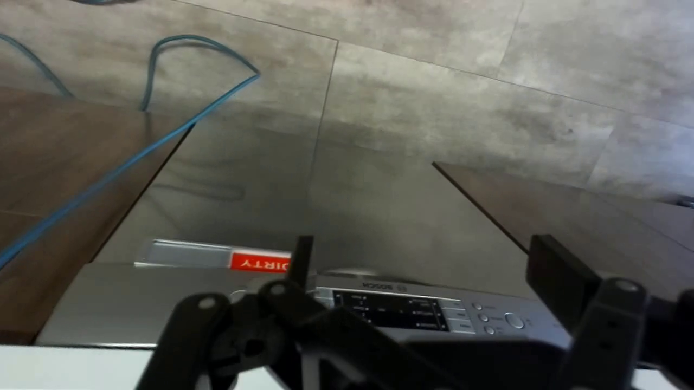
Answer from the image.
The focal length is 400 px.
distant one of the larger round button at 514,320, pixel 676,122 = pixel 676,122
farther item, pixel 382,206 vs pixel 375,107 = pixel 375,107
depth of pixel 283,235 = 52.9 cm
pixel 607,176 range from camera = 129.7 cm
